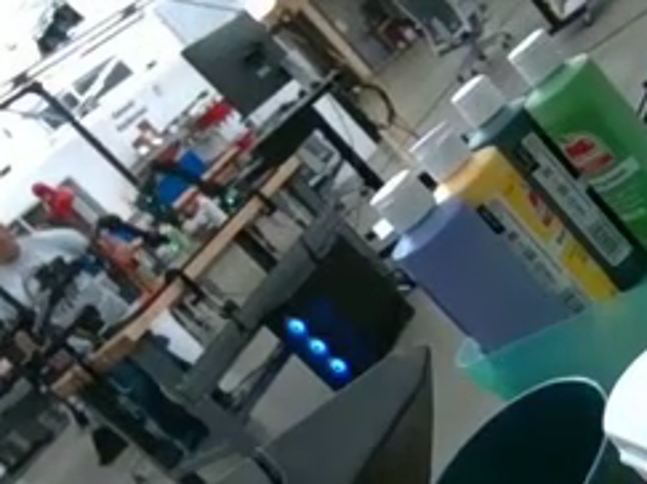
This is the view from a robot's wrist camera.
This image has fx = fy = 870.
For the point at (520, 299) versus the point at (195, 158), closer to the camera is the point at (520, 299).
From where the picture was taken, the point at (296, 99) is about 3.60 meters away.
A straight line from the point at (520, 299) to the point at (392, 291) would be 3.20 meters long.
The range from the camera to the point at (251, 238) is 3.47 meters.
The camera sees the point at (392, 291) at a depth of 3.63 meters.
The distance from the point at (355, 192) to the point at (81, 123) is 1.21 meters.
From where the picture was taken, the point at (81, 123) is about 3.97 meters away.
